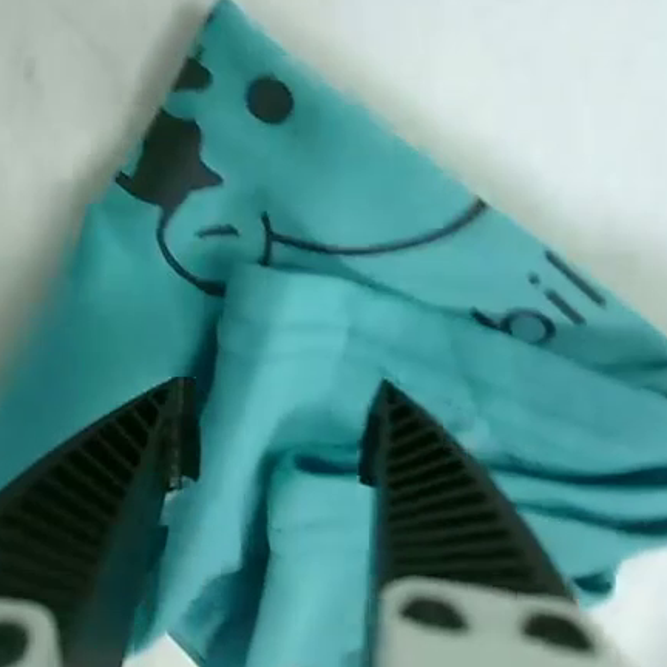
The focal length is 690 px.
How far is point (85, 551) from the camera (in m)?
0.088
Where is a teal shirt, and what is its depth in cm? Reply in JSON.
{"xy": [345, 272], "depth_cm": 17.1}
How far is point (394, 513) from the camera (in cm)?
9.6
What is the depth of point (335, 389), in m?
0.177
